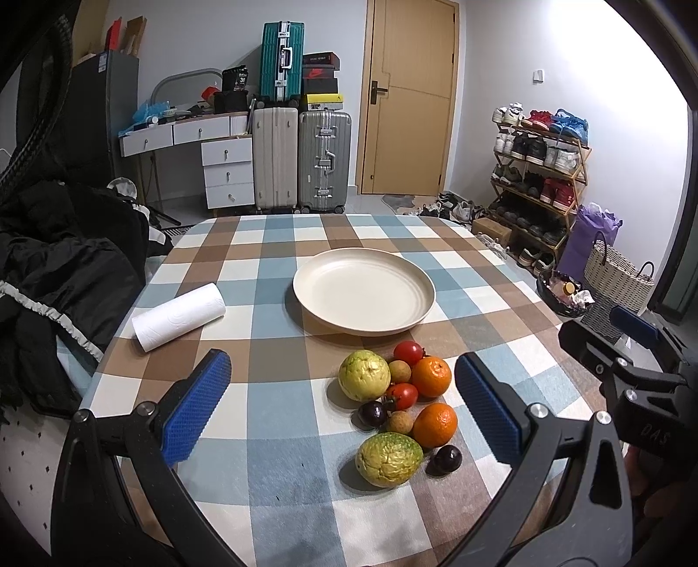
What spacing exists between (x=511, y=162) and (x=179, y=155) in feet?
8.324

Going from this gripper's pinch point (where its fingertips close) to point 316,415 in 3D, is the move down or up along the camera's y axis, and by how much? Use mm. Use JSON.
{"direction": "down", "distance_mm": 95}

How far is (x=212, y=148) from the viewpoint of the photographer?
4.737 ft

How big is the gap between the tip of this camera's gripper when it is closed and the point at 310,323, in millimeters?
201

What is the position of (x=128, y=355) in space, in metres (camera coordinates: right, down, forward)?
(-0.261, 0.100, 0.240)

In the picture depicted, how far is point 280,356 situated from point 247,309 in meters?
0.094

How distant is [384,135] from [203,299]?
89.29 inches

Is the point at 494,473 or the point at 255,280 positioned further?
the point at 255,280

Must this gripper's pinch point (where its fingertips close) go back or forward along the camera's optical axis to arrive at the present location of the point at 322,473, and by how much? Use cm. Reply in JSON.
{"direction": "forward", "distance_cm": 4.2}

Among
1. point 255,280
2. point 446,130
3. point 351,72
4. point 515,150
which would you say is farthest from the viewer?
point 446,130

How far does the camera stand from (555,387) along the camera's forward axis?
9.17 inches

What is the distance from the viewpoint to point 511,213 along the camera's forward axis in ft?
4.746

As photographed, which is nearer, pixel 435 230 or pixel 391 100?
pixel 435 230

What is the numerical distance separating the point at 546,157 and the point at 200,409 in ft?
5.701

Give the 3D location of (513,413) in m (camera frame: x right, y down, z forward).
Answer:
(0.052, 0.042, 0.061)

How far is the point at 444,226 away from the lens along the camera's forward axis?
63.7 cm

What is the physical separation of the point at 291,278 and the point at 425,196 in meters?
2.440

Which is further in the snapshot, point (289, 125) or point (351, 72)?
point (351, 72)

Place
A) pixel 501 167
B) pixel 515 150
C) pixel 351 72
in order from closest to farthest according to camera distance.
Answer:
pixel 515 150 < pixel 501 167 < pixel 351 72

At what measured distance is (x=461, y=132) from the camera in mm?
2121

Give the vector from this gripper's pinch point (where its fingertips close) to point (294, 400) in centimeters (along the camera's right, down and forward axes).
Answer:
(-4.4, 8.6, 10.3)

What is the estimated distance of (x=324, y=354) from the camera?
28.5 cm

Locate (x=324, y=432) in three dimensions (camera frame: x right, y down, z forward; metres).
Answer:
(-0.015, 0.139, 0.207)

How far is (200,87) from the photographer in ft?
4.873

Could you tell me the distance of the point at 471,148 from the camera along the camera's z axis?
2039 mm

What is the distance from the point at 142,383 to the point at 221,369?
22.0 centimetres

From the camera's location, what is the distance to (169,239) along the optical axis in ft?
2.678
